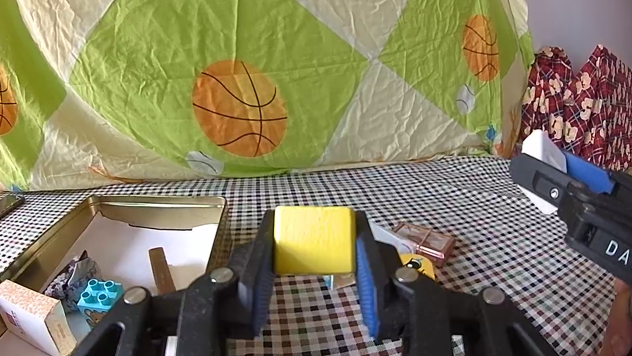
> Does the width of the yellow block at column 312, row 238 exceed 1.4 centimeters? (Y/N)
Y
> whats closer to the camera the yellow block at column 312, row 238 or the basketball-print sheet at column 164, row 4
From the camera's viewpoint, the closer of the yellow block at column 312, row 238 and the basketball-print sheet at column 164, row 4 is the yellow block.
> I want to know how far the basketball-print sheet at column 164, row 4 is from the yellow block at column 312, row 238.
A straight line from the basketball-print sheet at column 164, row 4 to the yellow block at column 312, row 238 would be 44.0 centimeters long.
